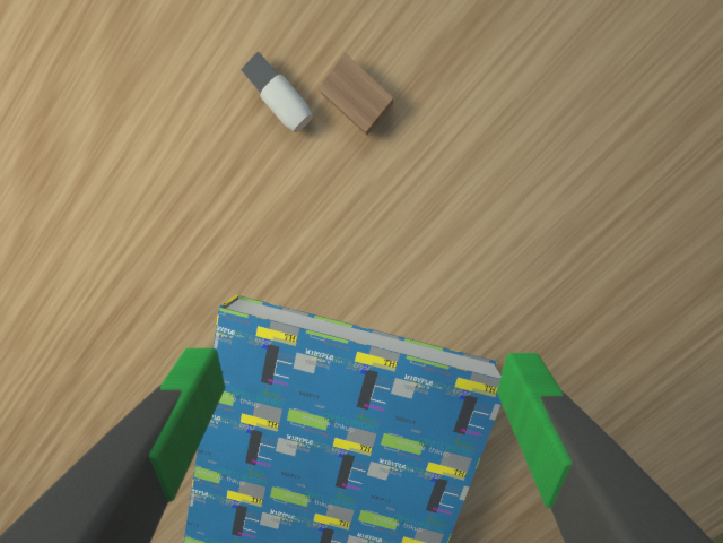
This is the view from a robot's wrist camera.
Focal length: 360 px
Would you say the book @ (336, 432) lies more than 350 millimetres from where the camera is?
No
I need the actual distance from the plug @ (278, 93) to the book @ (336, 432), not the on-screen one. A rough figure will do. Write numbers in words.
One hundred ninety-four millimetres
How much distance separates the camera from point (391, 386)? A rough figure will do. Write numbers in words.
Two hundred seven millimetres
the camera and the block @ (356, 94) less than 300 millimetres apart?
Yes
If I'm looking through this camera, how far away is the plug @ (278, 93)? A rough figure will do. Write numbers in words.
One hundred eighty-six millimetres
